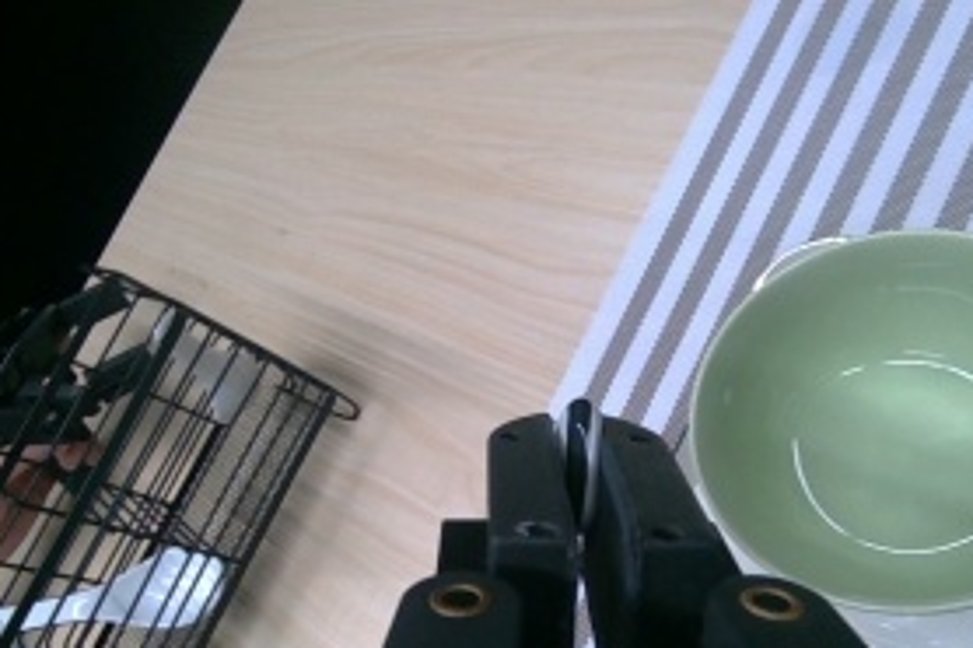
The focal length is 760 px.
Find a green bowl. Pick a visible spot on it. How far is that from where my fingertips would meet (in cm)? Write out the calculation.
Where the fingertips would meet: at (552, 464), depth ≈ 11.2 cm
Green bowl: at (918, 411), depth ≈ 27.5 cm
Forward = object depth - fingertip depth = 27.5 - 11.2 = 16.3 cm
Right of the fingertips ≈ 14.6 cm
Down from the fingertips ≈ -1.0 cm
Distance = sqrt(forward^2 + right^2 + down^2) = sqrt(16.3^2 + 14.6^2 + (-1.0)^2) = 21.9 cm
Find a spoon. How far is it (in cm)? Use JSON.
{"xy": [162, 593], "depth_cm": 40.1}
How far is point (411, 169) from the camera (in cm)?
48.7
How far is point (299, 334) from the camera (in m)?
0.491
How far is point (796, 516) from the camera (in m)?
0.270
